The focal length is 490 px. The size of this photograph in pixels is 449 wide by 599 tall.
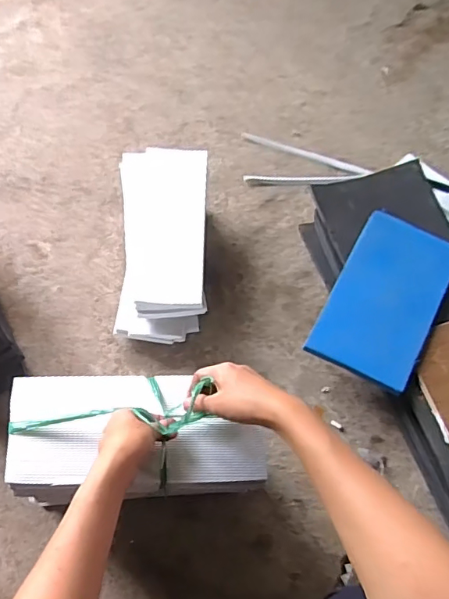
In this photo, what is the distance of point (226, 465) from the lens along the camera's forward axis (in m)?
0.520

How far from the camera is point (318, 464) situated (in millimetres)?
388

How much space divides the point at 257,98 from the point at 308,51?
0.182 metres

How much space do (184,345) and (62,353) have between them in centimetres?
20.4

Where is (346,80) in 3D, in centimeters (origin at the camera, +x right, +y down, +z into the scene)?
(23.3, -42.0, 121.1)

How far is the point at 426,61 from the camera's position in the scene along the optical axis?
126.4 centimetres

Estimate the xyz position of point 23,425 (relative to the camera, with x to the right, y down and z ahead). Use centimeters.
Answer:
(-22.4, 14.0, 50.3)

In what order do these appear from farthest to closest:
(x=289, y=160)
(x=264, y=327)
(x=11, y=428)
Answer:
(x=289, y=160) > (x=264, y=327) > (x=11, y=428)

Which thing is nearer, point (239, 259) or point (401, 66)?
point (239, 259)

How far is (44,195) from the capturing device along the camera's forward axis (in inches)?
37.21

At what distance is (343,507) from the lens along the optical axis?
1.179 ft

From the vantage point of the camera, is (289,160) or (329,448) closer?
(329,448)

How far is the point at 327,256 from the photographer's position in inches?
35.91

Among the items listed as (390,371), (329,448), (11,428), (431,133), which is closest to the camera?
(329,448)

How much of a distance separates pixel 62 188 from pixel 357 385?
2.089ft

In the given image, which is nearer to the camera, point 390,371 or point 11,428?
point 11,428

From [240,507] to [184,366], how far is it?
246mm

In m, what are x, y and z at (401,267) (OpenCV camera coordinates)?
(0.271, -0.034, 0.869)

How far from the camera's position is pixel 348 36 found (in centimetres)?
124.1

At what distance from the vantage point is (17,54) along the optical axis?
45.52 inches

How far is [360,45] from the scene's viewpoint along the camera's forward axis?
124.4 centimetres

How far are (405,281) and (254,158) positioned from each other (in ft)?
1.245

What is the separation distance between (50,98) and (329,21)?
0.622 meters
